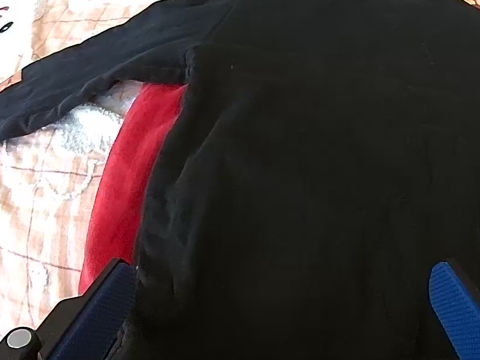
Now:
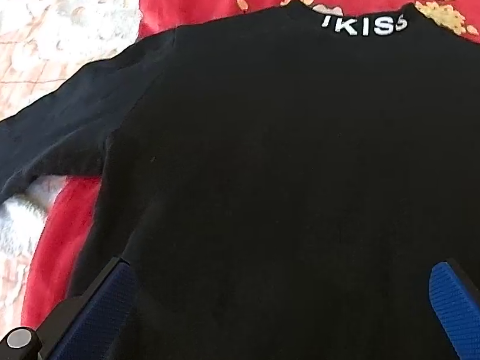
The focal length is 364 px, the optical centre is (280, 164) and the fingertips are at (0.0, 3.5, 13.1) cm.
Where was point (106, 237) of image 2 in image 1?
[193, 126]
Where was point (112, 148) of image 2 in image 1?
[195, 58]
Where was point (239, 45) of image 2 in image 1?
out of view
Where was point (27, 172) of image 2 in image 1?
[105, 79]
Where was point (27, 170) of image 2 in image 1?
[107, 76]
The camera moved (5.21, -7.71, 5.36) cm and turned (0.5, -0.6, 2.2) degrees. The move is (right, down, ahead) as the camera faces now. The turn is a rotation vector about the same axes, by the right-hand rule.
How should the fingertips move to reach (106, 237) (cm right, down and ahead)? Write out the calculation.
Match in image 1: (193, 126)
Lens distortion: too large to triangulate
Estimated depth: about 21.7 cm
Right of the camera: about -11.5 cm
Down from the camera: about 4.8 cm
Offset = (right, down, depth) - fingertips = (-11.5, 4.8, 21.7) - (0.0, 3.5, 13.1) = (-11.5, 1.3, 8.6) cm
Is that point where the fingertips would close? no
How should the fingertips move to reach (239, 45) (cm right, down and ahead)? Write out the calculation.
Match in image 1: out of view, so can't triangulate
Estimated depth: about 33.4 cm
Right of the camera: about -3.9 cm
Down from the camera: about -11.4 cm
Offset = (right, down, depth) - fingertips = (-3.9, -11.4, 33.4) - (0.0, 3.5, 13.1) = (-3.9, -14.9, 20.3) cm
Is that point where the fingertips would close? no
